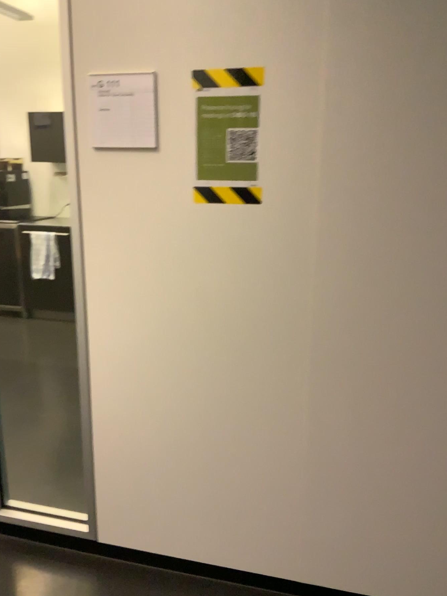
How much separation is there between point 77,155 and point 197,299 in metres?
0.59

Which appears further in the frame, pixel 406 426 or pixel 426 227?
pixel 406 426

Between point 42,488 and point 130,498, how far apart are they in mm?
664

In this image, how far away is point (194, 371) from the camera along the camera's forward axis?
1737 mm

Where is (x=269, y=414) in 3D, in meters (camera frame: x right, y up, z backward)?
(0.15, -0.37, -1.70)

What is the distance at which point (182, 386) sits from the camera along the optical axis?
176 cm

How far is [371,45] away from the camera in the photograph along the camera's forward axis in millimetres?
1364

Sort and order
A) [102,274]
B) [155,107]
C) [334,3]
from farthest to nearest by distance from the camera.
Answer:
[102,274]
[155,107]
[334,3]

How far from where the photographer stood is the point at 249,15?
1427mm

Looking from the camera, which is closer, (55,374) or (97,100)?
(97,100)

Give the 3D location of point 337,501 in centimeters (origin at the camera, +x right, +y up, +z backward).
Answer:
(36, -65, -171)

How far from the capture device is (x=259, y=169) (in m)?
1.52

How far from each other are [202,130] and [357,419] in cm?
98

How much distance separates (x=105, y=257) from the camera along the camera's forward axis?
1719mm

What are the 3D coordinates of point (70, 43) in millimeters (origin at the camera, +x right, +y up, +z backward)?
(-461, 767, -1586)

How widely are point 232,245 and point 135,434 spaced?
2.48 feet

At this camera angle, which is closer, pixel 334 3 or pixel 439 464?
pixel 334 3

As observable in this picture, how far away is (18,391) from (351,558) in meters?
1.46

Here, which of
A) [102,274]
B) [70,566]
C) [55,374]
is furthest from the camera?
[55,374]

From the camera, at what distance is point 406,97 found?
1.37 metres

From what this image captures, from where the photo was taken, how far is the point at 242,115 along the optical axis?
1.50 m

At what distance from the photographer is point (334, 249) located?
4.99 ft

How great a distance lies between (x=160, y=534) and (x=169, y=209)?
45.7 inches
